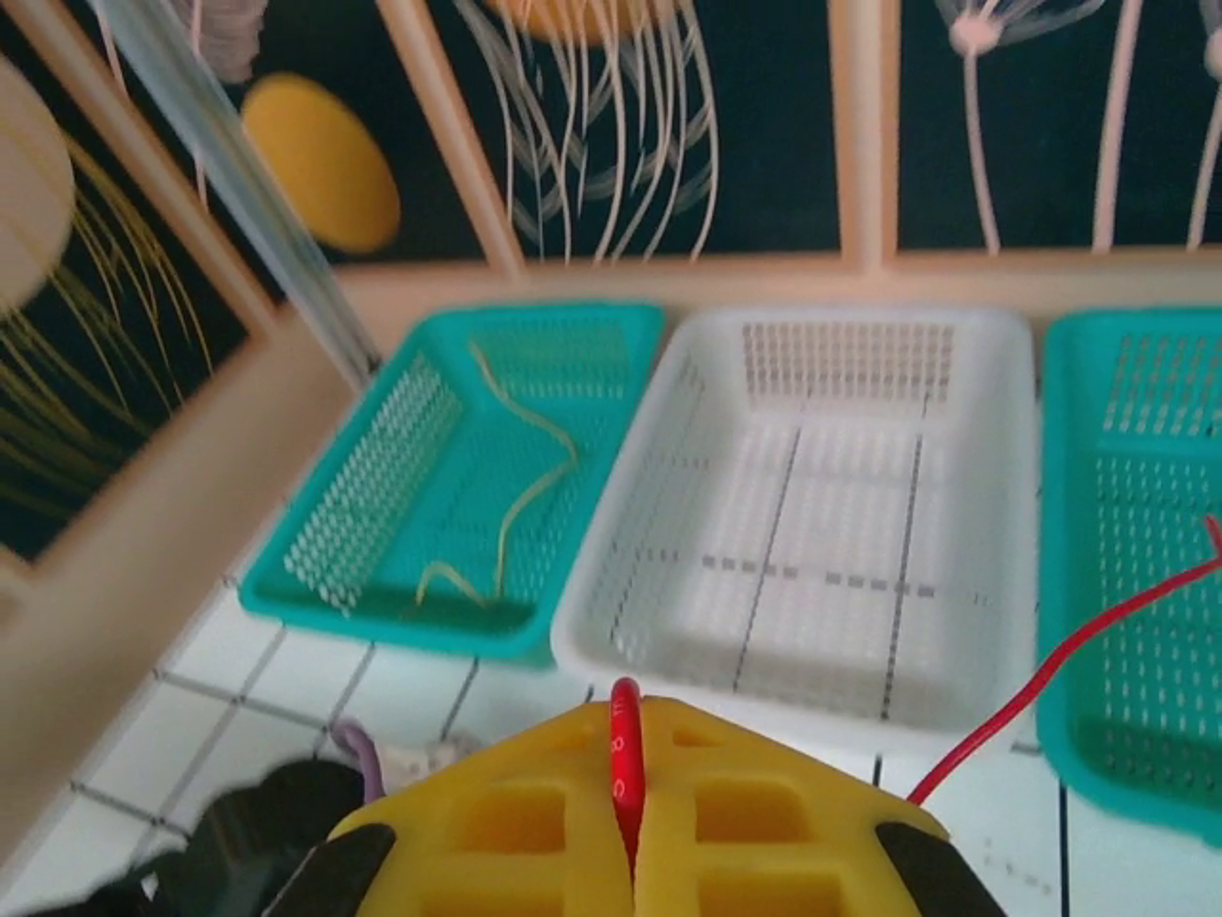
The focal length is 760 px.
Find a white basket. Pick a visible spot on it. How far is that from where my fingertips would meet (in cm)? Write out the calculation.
Where the fingertips would meet: at (627, 744), depth: about 9.3 cm
White basket: at (808, 554), depth: about 57.1 cm
Ahead = object depth - fingertip depth = 57.1 - 9.3 = 47.8 cm
Right of the fingertips: about 14.8 cm
Down from the fingertips: about 3.3 cm
Total distance = sqrt(ahead^2 + right^2 + down^2) = sqrt(47.8^2 + 14.8^2 + 3.3^2) = 50.1 cm
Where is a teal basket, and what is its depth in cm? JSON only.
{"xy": [417, 482], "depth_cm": 71.9}
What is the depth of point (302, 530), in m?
0.604
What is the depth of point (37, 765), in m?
0.629
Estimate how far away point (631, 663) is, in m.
0.513
